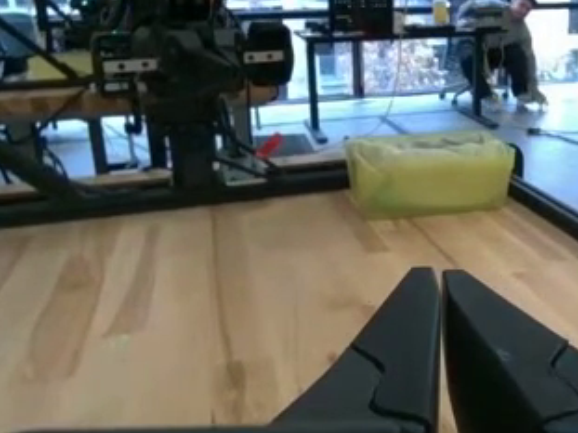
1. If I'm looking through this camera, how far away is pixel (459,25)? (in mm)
4225 millimetres.
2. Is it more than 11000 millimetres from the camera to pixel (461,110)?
No.
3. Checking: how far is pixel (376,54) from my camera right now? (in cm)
442.1 centimetres.
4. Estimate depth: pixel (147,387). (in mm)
418 millimetres.
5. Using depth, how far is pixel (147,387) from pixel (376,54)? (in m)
4.278 metres.
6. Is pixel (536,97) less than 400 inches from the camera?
Yes.
